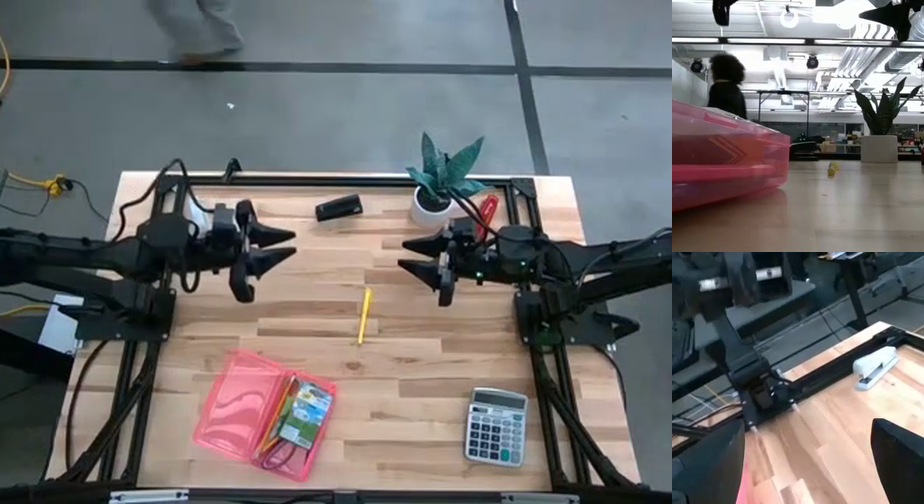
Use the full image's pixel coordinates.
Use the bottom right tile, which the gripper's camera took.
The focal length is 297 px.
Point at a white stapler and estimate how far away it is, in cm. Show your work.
Location: (878, 366)
Edge pixels: (869, 353), (881, 377)
Span in the image = √((881 - 869)² + (377 - 353)²) = 27 px
Real span ≈ 5.8 cm
Depth = focal length · real span / span in the image = 297 · 5.8 / 27 = 63.8 cm
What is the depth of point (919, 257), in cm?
358.2
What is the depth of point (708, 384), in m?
1.04
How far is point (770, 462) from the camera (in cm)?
57.6
